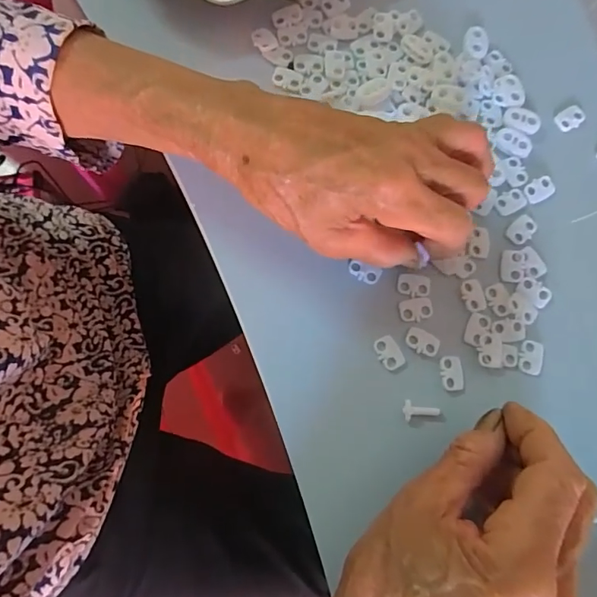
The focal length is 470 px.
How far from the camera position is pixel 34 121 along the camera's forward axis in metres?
0.25

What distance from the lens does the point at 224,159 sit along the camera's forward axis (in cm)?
21.6

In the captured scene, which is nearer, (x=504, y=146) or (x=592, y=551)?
(x=592, y=551)

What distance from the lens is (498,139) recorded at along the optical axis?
28.1 centimetres

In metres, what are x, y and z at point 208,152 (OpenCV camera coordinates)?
(-0.041, -0.067, 0.217)

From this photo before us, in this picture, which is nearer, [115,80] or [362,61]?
[115,80]

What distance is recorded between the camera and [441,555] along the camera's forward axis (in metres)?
0.18

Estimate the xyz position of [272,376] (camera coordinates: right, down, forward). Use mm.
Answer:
(-14, 43, 261)

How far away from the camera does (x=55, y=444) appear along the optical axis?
29.9 centimetres

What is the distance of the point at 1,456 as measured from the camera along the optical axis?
0.26m

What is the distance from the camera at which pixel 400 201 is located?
0.20 metres

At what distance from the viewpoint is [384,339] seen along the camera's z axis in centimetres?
25.7

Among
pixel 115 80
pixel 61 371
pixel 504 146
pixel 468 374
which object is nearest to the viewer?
pixel 115 80

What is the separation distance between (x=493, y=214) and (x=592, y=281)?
6.6 centimetres

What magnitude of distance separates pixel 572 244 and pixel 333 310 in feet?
0.47

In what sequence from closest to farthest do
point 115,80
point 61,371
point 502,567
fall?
point 502,567 → point 115,80 → point 61,371

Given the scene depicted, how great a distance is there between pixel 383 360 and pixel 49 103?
0.22 m

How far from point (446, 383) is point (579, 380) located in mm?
72

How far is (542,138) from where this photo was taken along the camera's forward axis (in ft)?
0.94

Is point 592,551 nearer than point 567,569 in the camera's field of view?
No

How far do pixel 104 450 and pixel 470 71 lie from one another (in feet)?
1.17

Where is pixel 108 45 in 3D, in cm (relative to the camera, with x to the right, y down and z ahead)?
(-9.8, -13.0, 24.4)

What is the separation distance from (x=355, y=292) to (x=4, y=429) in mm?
214
